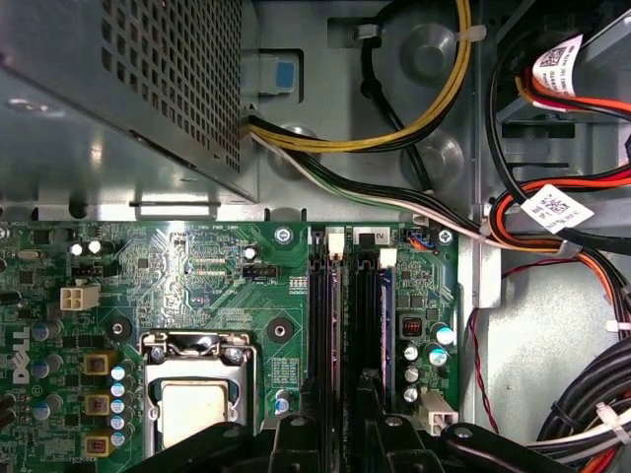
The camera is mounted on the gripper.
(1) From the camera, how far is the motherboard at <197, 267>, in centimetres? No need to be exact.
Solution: 18 centimetres or so.
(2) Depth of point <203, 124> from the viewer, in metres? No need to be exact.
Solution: Its depth is about 0.11 metres.
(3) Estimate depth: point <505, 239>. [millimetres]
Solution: Estimated at 156 millimetres.
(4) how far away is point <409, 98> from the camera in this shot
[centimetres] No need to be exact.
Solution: I'd estimate 19 centimetres.
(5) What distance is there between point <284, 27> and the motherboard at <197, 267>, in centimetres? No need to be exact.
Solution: I get 12 centimetres.
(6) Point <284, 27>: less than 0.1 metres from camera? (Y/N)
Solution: N.
